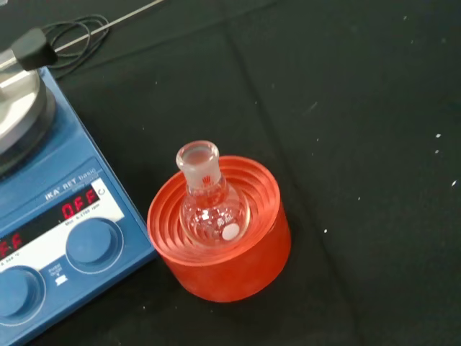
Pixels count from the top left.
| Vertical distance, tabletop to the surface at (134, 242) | 28 millimetres |
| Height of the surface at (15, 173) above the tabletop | 57 millimetres |
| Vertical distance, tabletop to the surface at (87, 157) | 53 millimetres |
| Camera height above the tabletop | 279 millimetres |
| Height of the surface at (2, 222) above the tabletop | 49 millimetres |
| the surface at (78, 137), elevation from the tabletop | 57 millimetres |
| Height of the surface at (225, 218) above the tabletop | 51 millimetres |
